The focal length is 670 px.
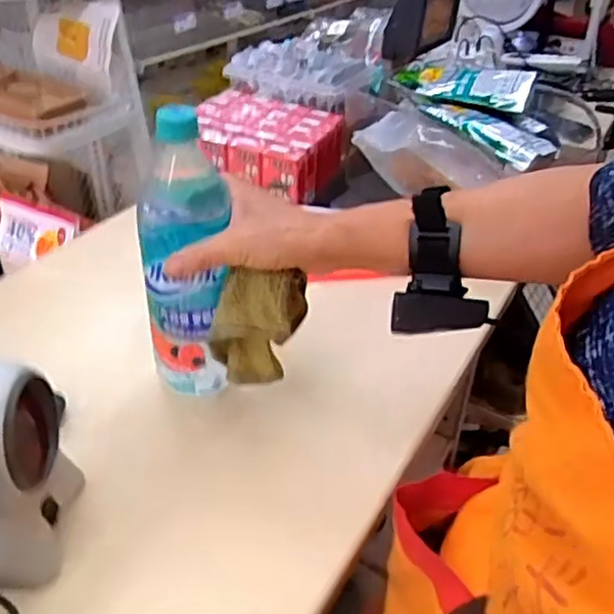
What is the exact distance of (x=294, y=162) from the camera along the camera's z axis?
2.723 ft

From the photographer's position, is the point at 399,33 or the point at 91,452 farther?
the point at 399,33

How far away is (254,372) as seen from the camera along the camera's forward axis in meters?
0.571

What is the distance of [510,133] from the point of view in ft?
2.644

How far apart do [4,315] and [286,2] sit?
2.009m

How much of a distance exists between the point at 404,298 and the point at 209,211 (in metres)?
0.162

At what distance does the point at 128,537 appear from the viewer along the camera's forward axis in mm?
515

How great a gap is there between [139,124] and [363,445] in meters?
1.533

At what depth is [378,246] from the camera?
48.6cm

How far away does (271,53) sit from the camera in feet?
3.354

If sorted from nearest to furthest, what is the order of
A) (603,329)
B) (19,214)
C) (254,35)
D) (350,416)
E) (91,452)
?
(603,329), (91,452), (350,416), (19,214), (254,35)

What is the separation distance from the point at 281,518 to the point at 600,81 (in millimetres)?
1195

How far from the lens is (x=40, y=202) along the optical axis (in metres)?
1.950

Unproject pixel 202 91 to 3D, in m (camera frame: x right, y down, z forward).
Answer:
(-0.393, -0.814, 2.529)

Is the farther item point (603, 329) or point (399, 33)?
point (399, 33)

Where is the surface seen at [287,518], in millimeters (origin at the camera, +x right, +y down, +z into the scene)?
(-16, 174, 550)

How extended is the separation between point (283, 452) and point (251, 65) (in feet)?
2.105

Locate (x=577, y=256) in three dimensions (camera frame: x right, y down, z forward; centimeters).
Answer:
(18.2, -3.4, 44.3)

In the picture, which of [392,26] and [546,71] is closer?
[392,26]

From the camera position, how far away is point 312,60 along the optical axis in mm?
1012

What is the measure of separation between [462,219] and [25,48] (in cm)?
203.0

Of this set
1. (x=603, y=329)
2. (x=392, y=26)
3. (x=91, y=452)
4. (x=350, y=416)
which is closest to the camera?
(x=603, y=329)

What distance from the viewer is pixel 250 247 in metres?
0.496
